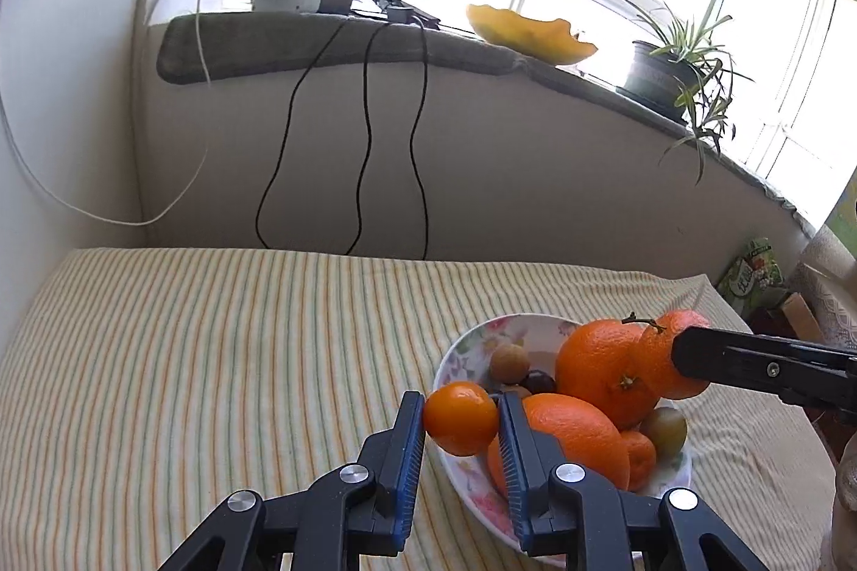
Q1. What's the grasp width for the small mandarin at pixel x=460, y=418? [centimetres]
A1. Roughly 2.3 cm.

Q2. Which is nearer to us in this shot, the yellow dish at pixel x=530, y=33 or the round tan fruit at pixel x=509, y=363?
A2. The round tan fruit.

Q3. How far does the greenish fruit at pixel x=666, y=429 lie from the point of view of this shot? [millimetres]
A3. Roughly 199 mm.

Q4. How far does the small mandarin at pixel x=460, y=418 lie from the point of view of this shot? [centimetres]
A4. Roughly 10.4 cm.

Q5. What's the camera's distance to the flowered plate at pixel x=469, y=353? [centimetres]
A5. Roughly 22.6 cm.

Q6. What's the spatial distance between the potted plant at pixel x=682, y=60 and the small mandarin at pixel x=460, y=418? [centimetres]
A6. Roughly 57.3 cm.

